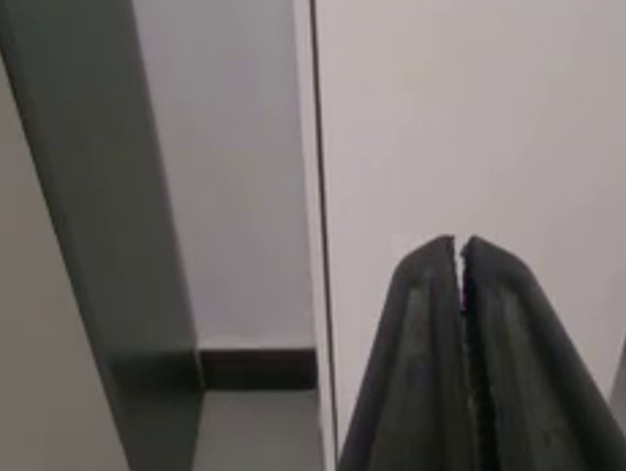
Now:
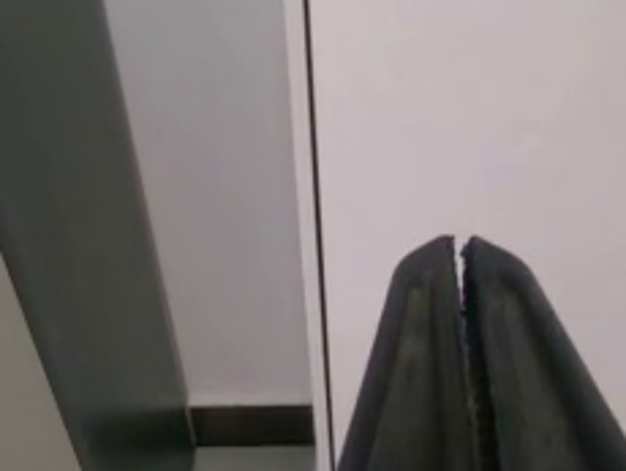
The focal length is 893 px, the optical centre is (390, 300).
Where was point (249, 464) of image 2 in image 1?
[254, 407]
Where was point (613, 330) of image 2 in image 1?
[588, 250]
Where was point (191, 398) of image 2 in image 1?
[201, 342]
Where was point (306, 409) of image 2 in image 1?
[310, 353]
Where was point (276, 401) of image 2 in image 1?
[281, 345]
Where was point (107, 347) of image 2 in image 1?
[126, 275]
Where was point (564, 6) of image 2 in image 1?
out of view
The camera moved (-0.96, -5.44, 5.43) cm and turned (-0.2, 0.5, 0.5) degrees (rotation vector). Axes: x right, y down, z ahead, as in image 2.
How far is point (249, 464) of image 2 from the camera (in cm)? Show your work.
Match in image 1: (254, 407)
Lens distortion: small
Corrected for the turn = (254, 407) rotated by (0.2, -0.5, -0.5) degrees = (247, 405)
Shift in y = 405 - 464 = -59 px
Pixels from centre = 405 - 300 = 105 px
Depth = (focal length * move down - pixels from centre * move ahead) / shift = (893 * (-5.44) - 105 * 5.43) / (-59) = (-4857.92 - 570.15) / (-59) = -5428.07 / (-59) = 92.0 cm
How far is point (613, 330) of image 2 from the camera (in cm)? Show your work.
Match in image 1: (588, 250)
Lens distortion: small
Corrected for the turn = (588, 250) rotated by (0.2, -0.5, -0.5) degrees = (579, 245)
Shift in y = 245 - 330 = -85 px
Pixels from centre = 245 - 300 = -55 px
Depth = (focal length * move down - pixels from centre * move ahead) / shift = (893 * (-5.44) - (-55) * 5.43) / (-85) = (-4857.92 - (-298.65)) / (-85) = -4559.27 / (-85) = 53.6 cm
